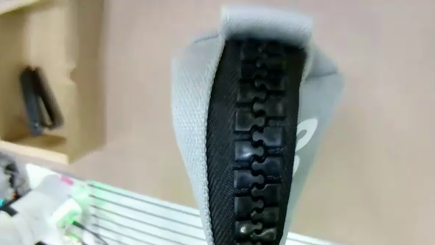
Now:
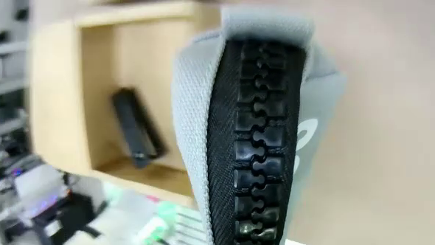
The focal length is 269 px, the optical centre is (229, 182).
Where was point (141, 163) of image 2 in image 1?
[37, 131]
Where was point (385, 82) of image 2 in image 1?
hidden
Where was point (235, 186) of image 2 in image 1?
moved
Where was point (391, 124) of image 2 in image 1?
hidden
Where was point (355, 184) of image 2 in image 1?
hidden
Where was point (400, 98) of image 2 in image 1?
hidden
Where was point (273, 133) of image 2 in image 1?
moved
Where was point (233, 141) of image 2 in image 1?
moved
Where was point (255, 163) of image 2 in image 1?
moved
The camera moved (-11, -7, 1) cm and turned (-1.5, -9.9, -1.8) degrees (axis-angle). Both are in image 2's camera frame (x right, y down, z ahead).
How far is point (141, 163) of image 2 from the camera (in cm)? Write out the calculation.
Same point in image 1: (37, 131)
Lens distortion: too large to triangulate
Depth: about 37.7 cm
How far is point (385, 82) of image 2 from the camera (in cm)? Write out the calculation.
Same point in image 1: hidden, so can't triangulate
Depth: about 26.5 cm
